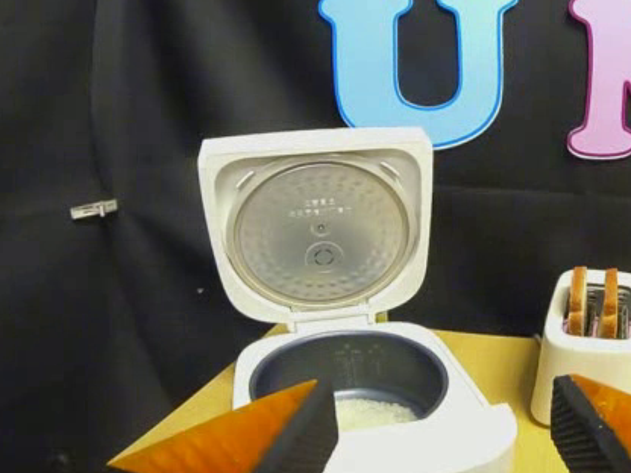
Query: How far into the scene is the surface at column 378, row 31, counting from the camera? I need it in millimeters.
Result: 711 millimeters
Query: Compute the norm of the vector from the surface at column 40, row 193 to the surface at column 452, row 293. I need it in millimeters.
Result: 804 millimeters
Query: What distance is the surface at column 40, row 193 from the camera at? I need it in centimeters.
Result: 84.3 centimeters
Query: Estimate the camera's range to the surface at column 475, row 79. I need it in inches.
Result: 26.8 inches
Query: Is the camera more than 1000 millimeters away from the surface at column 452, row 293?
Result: no
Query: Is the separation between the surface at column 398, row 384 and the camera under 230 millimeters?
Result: no
